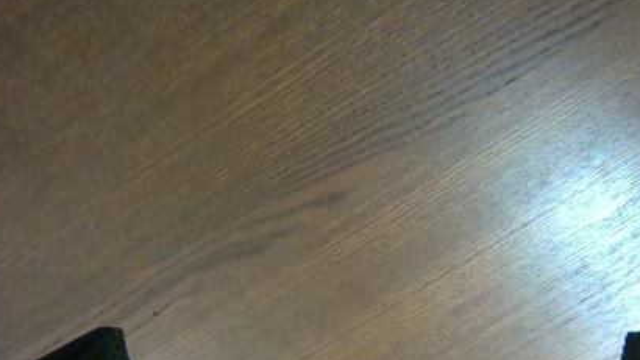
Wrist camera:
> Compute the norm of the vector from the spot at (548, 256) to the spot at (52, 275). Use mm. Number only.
275
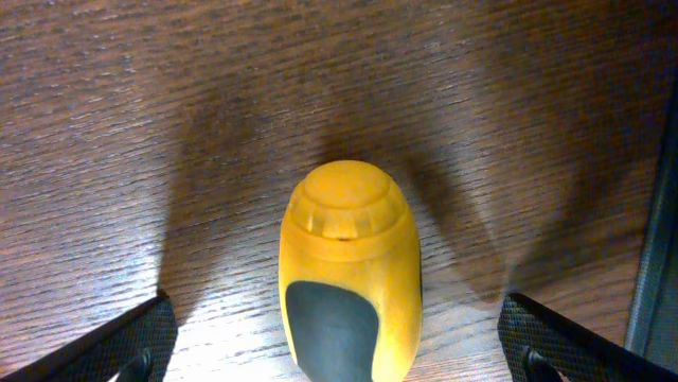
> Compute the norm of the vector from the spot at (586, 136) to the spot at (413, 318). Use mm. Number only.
59
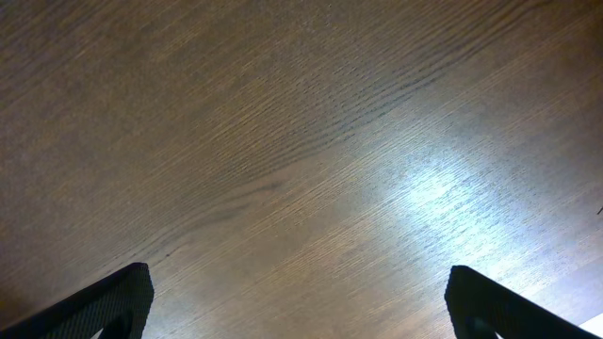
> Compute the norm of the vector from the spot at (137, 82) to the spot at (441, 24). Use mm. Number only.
241
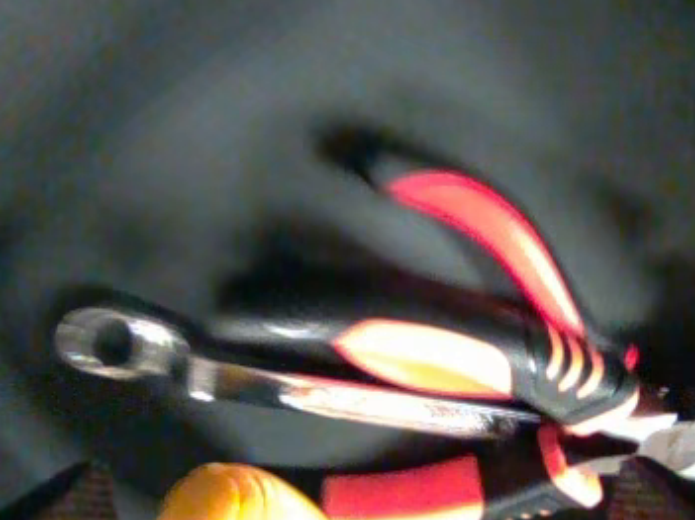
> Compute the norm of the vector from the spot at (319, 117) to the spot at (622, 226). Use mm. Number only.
75
